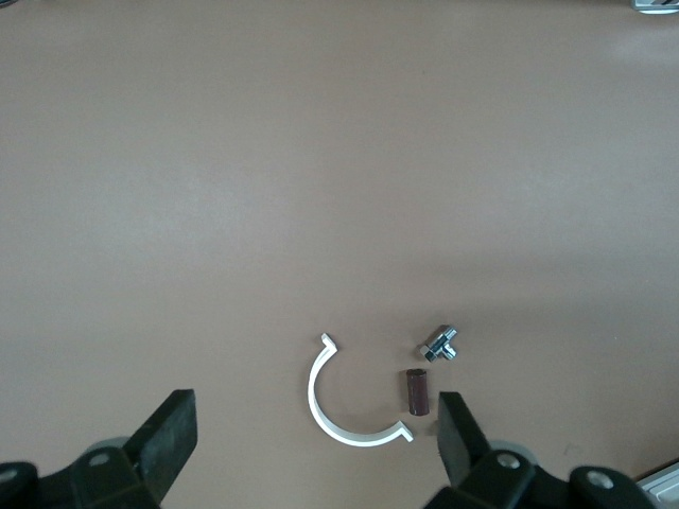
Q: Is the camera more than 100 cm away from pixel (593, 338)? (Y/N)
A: N
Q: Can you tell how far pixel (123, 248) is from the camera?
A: 59.1 cm
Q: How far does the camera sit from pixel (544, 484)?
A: 10.3 cm
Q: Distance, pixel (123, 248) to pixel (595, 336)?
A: 71.0 cm
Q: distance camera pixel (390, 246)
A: 59.8 cm
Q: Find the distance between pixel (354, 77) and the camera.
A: 58.1 cm
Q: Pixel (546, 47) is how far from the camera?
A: 58.4 cm
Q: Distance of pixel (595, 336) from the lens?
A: 61.3 cm
